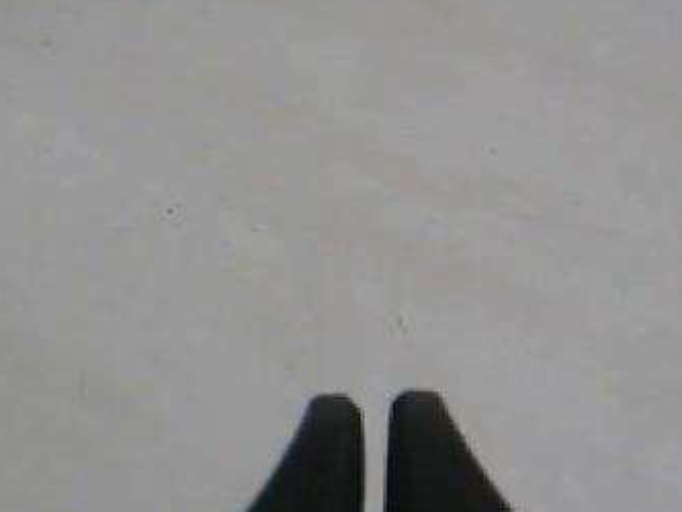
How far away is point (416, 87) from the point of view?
36.5cm

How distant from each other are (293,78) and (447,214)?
78 millimetres

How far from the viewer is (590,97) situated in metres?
0.35

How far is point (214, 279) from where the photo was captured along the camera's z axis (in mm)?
380

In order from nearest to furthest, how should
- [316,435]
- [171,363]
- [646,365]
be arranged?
1. [316,435]
2. [646,365]
3. [171,363]

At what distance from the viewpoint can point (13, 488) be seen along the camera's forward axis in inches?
15.55

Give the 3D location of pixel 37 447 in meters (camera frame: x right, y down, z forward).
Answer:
(-0.114, 0.072, 0.394)

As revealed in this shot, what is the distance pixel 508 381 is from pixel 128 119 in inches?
6.93

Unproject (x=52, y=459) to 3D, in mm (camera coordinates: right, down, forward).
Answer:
(-108, 76, 392)

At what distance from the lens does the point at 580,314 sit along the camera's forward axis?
0.35m

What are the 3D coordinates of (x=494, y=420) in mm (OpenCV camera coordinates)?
(53, 57, 352)

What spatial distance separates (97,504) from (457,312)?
152 millimetres

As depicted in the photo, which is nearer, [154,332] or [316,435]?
[316,435]

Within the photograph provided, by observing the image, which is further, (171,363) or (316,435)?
(171,363)

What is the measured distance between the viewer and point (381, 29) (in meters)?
0.37

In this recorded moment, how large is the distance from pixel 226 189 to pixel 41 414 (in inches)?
4.36

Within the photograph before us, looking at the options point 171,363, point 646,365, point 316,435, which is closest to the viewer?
point 316,435

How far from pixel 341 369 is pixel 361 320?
0.063 ft

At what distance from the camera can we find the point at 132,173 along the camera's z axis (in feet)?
1.28

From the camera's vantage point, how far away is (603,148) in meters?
0.35

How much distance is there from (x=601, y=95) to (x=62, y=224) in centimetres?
21.0

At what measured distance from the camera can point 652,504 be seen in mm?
338

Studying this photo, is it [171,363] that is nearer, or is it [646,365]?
[646,365]
